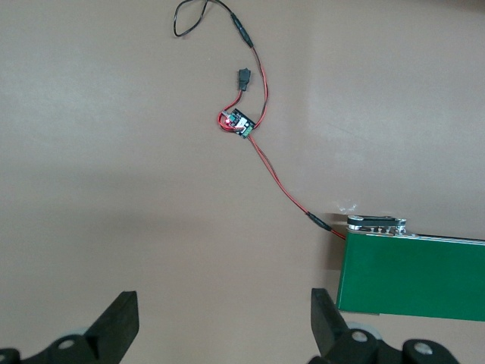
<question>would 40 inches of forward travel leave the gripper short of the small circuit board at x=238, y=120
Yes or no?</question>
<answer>no</answer>
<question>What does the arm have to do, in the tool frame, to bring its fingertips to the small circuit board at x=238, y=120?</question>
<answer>0.1 inches left, then 5.8 inches up, then 15.6 inches forward</answer>
